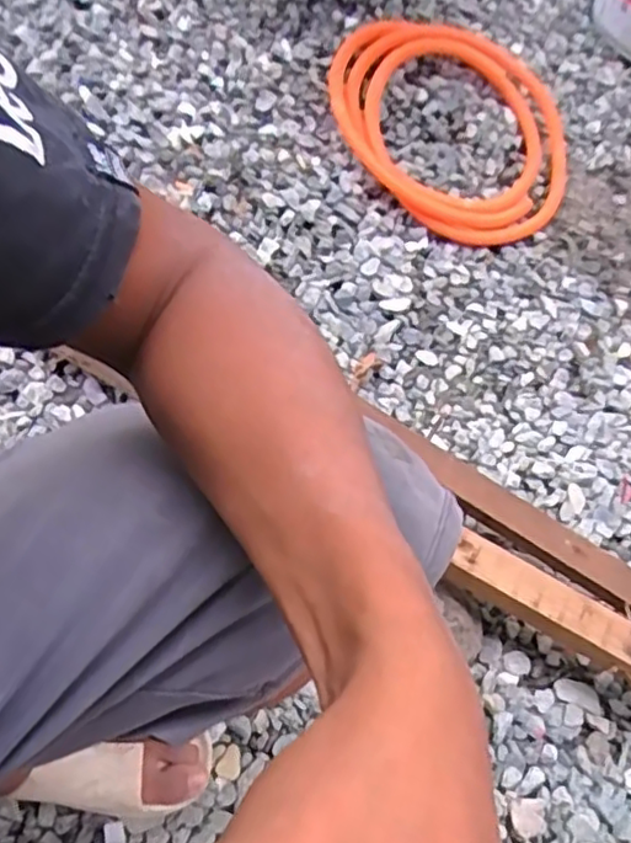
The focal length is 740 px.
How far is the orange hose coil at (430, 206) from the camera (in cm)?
114.1
